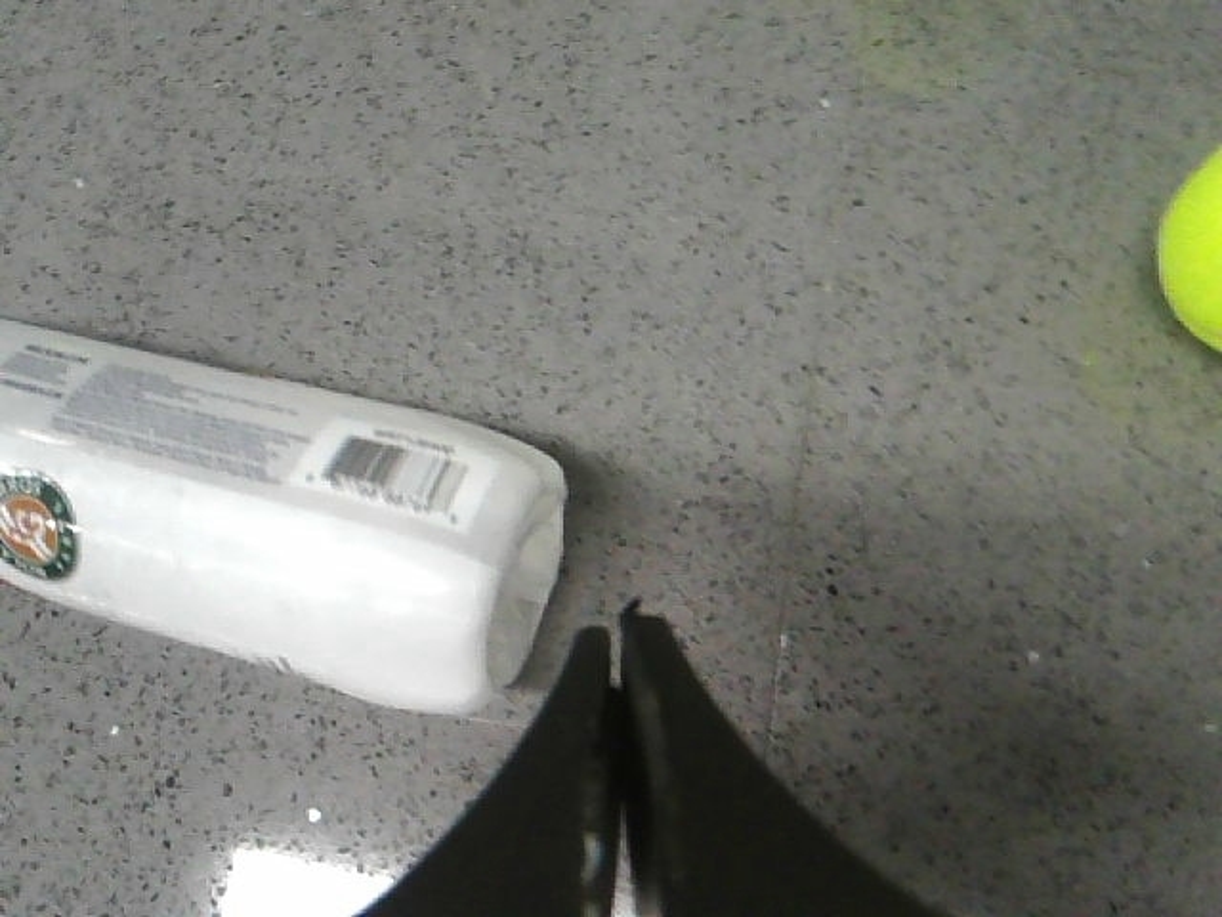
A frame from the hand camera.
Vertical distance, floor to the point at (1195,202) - 0.04 m
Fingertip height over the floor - 0.15 m
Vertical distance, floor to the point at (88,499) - 0.06 m
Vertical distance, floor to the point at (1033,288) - 0.00 m
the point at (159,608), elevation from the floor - 0.05 m
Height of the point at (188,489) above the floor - 0.06 m
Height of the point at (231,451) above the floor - 0.06 m
